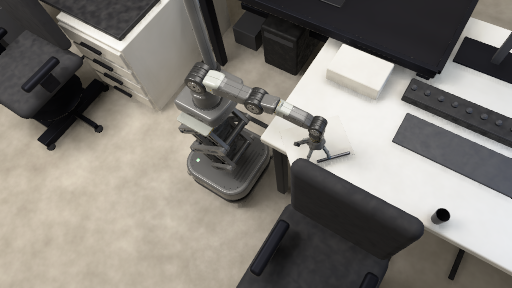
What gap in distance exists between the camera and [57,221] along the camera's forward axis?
8.237ft

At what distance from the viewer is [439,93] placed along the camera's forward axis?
1725mm

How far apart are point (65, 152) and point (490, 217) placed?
107.15 inches

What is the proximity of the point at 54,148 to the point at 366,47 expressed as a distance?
2342mm

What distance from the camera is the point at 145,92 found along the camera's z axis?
258.6cm

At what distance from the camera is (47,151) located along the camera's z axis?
108.80 inches

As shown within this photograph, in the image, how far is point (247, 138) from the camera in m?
2.141

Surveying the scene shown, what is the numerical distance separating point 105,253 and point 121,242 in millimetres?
119

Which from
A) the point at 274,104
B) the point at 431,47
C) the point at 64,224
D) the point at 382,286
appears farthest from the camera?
the point at 64,224

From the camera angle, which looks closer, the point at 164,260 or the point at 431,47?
the point at 431,47

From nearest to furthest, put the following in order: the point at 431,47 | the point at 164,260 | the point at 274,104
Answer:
1. the point at 274,104
2. the point at 431,47
3. the point at 164,260

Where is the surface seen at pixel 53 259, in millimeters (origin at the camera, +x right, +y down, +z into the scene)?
(-1336, 762, 2398)

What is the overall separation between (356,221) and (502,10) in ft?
8.733

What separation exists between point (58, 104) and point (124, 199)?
2.779ft

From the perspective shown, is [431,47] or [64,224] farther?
[64,224]

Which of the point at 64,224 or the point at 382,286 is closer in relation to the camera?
the point at 382,286

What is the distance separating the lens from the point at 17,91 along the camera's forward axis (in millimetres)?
2310

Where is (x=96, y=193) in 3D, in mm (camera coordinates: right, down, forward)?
(-1130, 351, 2575)

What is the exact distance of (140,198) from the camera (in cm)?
252.8

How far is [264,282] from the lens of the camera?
168.0 cm

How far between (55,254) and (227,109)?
1.654 metres

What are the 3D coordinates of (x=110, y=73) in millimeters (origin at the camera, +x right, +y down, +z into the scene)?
(-1057, -512, 2640)

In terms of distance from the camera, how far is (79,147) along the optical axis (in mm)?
2753
